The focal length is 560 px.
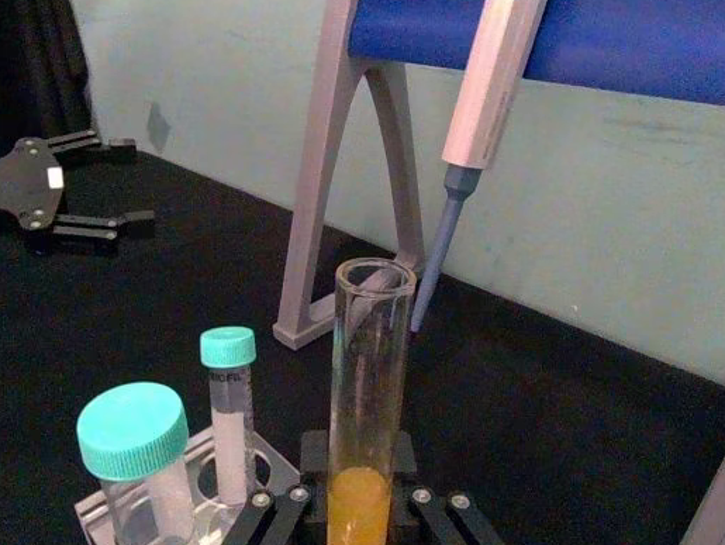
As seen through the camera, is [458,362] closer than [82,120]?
Yes

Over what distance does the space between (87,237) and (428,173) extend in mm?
289

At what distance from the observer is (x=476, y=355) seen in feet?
1.34

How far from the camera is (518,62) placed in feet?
0.86

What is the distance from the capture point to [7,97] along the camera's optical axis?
845 mm

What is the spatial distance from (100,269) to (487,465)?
1.266 ft

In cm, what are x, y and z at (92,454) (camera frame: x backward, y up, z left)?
(-16.4, -5.6, 8.3)

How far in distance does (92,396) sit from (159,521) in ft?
0.67

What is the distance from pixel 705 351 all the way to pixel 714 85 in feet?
0.76

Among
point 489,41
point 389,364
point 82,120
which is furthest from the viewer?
point 82,120

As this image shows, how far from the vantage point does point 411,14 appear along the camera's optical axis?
313 mm

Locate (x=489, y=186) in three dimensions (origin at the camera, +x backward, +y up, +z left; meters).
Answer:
(-0.459, 0.070, -0.103)

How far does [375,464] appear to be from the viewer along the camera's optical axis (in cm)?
13.3

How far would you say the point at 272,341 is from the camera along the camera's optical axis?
41.8cm

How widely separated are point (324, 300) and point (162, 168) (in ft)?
1.46

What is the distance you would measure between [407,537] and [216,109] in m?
0.64

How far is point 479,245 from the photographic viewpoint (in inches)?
19.11

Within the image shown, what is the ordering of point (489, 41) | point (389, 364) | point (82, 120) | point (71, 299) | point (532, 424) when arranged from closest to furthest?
1. point (389, 364)
2. point (489, 41)
3. point (532, 424)
4. point (71, 299)
5. point (82, 120)

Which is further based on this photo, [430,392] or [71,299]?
[71,299]

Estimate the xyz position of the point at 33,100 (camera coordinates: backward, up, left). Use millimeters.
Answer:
(-850, 275, 526)

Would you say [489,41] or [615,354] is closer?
[489,41]

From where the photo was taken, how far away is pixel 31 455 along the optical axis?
1.016 feet

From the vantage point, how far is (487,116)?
26.4 cm
